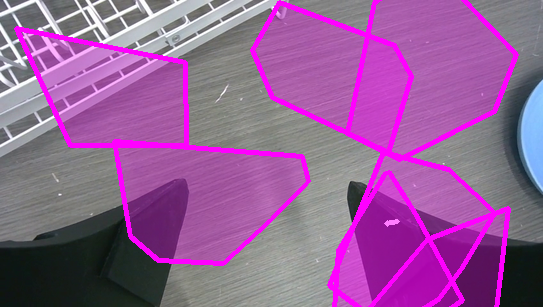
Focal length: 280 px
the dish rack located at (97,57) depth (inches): 7.6
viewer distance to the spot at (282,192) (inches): 11.5
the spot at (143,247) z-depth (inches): 3.9
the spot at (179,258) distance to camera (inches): 10.7
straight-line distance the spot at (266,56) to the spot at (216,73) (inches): 2.3
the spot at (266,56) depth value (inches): 12.3
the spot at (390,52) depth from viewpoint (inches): 13.0
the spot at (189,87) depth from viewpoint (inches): 11.8
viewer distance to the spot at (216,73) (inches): 12.0
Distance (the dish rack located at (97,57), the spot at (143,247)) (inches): 6.2
